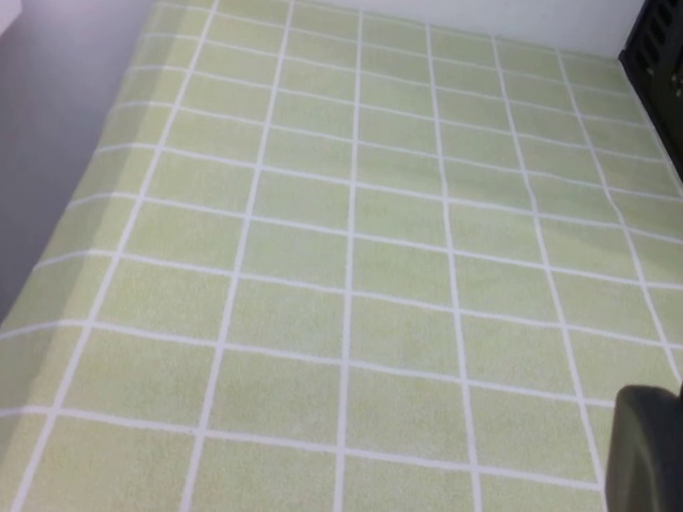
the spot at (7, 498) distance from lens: 9.3 inches
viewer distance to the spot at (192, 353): 11.5 inches
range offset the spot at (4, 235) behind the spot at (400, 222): 12.1 inches
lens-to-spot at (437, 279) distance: 13.6 inches
